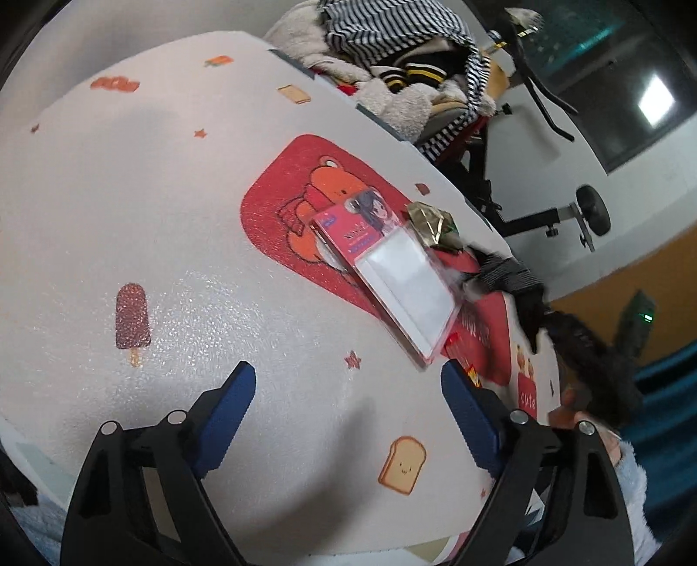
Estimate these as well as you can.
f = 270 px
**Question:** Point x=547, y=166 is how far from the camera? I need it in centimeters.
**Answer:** About 89.6cm

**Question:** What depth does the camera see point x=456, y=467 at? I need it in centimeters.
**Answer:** About 19.5cm

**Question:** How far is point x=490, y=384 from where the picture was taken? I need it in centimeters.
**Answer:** About 27.2cm

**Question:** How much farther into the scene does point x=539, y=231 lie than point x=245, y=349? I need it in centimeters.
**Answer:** About 87.2cm

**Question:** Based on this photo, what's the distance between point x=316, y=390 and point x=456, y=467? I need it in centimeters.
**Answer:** About 16.4cm

